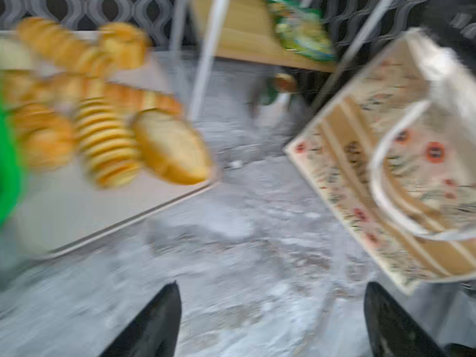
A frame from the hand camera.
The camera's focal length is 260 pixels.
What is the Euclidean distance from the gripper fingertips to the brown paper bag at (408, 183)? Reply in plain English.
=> Straight-line range from the fingertips to the brown paper bag at (408, 183): 366 millimeters.
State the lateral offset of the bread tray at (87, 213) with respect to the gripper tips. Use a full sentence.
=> The arm's lateral step to align the jaws with the bread tray at (87, 213) is 249 millimeters left.
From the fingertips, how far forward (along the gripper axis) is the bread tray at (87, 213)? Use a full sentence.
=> The approach-axis offset between the TCP and the bread tray at (87, 213) is 224 millimeters.
